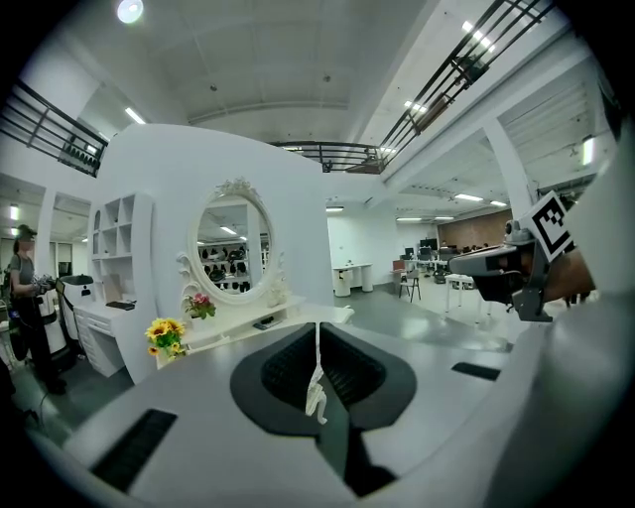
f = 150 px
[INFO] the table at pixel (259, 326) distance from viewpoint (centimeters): 74
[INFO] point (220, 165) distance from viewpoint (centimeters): 69
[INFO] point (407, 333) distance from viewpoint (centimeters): 194
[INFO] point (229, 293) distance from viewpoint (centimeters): 70
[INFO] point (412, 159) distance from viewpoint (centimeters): 222
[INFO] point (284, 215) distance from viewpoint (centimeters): 104
